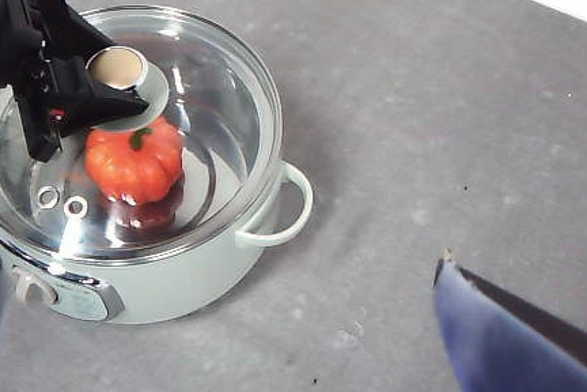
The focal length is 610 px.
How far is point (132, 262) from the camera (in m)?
0.40
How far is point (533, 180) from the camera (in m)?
0.60
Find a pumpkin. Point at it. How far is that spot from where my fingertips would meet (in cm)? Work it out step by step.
Where the fingertips would meet: pixel (222, 274), depth ≈ 13.4 cm
Pumpkin: pixel (133, 161), depth ≈ 48.8 cm
Ahead = object depth - fingertip depth = 48.8 - 13.4 = 35.4 cm
Right of the fingertips ≈ -7.1 cm
Down from the fingertips ≈ -2.2 cm
Distance = sqrt(ahead^2 + right^2 + down^2) = sqrt(35.4^2 + (-7.1)^2 + (-2.2)^2) = 36.2 cm
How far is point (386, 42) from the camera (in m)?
0.70
